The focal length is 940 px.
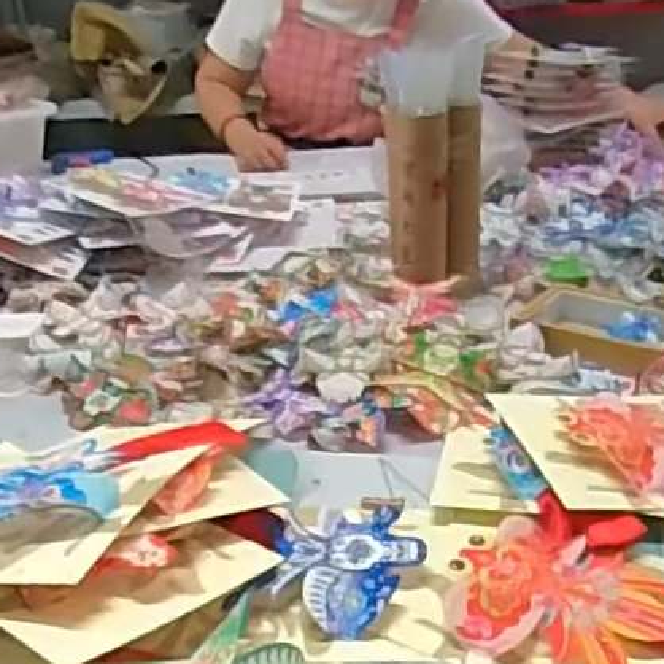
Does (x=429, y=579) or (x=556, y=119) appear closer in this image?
(x=429, y=579)

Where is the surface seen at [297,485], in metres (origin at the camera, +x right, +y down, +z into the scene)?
(-0.029, 0.131, 0.804)

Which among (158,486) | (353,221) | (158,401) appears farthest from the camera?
(353,221)

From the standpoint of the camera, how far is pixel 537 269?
119.6cm

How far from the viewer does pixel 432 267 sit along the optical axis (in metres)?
1.13

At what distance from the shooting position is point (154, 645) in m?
0.63

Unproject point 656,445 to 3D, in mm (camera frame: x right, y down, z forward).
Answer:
(264, 92, 754)

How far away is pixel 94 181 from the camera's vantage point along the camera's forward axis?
1.33 m

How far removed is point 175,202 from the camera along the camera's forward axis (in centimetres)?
130.3

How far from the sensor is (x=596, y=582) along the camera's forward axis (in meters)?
0.64

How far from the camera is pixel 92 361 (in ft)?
3.35

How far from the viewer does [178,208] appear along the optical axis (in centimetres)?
129.9

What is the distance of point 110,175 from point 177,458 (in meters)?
0.71

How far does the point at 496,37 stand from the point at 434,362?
4.191 feet

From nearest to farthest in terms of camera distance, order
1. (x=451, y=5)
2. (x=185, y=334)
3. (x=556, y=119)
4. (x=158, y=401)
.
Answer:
1. (x=158, y=401)
2. (x=185, y=334)
3. (x=556, y=119)
4. (x=451, y=5)

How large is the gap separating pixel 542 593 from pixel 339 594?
0.457 ft

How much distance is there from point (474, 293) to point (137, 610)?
698mm

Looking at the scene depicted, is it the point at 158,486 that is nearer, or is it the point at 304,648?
the point at 304,648

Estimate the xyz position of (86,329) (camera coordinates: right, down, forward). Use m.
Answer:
(-0.284, -0.002, 1.103)

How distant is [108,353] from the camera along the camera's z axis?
1.03 m

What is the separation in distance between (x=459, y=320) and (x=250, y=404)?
0.26 metres

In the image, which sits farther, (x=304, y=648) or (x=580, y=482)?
(x=580, y=482)

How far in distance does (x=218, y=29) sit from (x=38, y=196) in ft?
2.80
